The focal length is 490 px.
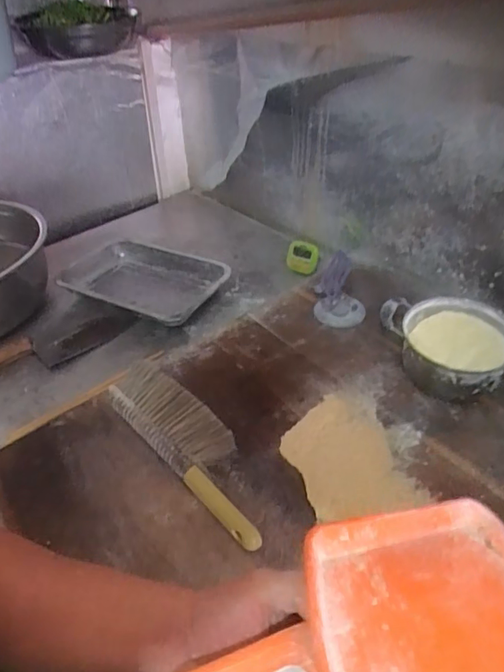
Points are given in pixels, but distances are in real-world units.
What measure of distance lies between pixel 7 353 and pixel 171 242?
19.80 inches

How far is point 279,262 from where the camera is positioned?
1.03 m

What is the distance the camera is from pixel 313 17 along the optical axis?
0.80 meters

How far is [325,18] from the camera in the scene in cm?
81.8

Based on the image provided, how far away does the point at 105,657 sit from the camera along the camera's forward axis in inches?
12.10

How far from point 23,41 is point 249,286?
2.280 feet

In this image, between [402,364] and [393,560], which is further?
[402,364]

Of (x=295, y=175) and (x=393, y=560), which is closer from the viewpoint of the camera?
(x=393, y=560)

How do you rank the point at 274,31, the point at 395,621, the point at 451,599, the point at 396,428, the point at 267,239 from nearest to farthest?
the point at 395,621
the point at 451,599
the point at 396,428
the point at 274,31
the point at 267,239

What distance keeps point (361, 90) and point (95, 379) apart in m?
0.65

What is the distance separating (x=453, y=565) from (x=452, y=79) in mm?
663

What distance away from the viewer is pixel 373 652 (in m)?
0.26

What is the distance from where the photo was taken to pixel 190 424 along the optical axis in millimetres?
637

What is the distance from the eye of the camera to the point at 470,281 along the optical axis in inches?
31.93

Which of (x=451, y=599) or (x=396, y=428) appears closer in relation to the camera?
(x=451, y=599)

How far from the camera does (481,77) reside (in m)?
0.67

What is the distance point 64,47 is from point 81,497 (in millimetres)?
943

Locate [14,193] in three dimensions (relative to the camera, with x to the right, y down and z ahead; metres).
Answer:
(-0.528, -0.316, 1.082)

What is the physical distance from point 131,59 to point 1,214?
18.11 inches

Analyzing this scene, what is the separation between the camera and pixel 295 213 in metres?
1.07

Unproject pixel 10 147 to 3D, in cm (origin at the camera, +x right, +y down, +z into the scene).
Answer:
(-52.1, -40.7, 105.1)

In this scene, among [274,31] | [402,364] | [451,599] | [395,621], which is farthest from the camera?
[274,31]

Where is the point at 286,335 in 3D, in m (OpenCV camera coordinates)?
(0.057, -0.001, 0.815)
